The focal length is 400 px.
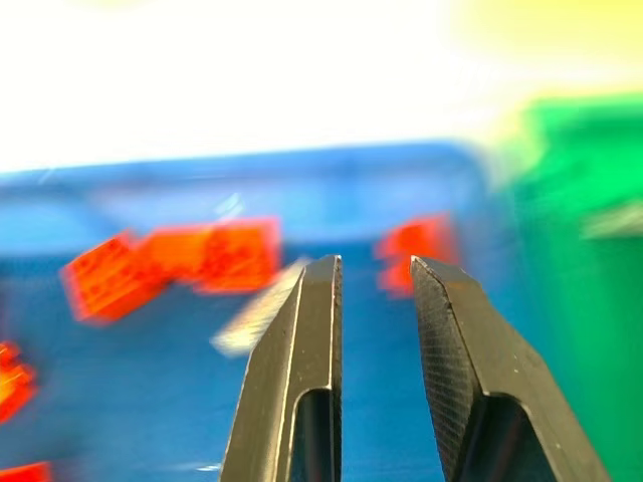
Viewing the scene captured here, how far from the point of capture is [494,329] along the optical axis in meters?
0.065

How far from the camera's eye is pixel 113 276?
186mm

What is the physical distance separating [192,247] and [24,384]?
103 mm

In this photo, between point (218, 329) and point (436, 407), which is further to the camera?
point (218, 329)

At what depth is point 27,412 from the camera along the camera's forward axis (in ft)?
0.594

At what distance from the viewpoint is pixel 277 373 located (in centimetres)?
6.2

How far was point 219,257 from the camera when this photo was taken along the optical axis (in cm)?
18.5

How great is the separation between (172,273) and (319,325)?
13.8 centimetres

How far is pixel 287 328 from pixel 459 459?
35 millimetres

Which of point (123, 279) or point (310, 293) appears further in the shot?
point (123, 279)

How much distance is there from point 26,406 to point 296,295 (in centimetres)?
18.2

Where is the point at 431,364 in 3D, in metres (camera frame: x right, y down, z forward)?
(0.023, 0.025, 0.079)

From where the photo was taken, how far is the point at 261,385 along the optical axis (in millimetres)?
61

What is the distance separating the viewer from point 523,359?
0.201ft

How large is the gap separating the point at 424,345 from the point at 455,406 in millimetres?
21

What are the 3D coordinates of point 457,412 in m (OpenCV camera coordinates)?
(0.023, 0.028, 0.064)

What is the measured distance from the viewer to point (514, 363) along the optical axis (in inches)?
2.39

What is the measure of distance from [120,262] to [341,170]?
11.5cm

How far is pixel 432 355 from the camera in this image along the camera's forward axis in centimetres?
7.8

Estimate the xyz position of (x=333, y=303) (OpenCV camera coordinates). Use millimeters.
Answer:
(3, 12, 73)
